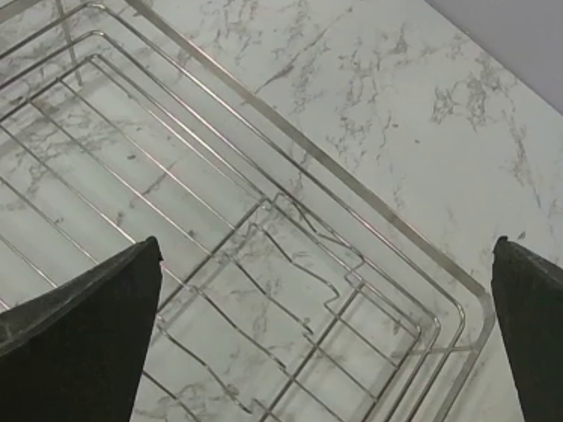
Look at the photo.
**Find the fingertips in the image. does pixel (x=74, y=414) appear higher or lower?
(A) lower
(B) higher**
(A)

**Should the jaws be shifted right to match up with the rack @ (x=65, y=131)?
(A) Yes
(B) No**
(B)

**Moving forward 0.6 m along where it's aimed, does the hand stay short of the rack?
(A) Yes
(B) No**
(B)

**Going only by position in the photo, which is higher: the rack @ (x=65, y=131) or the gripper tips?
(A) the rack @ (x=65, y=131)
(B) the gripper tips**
(A)

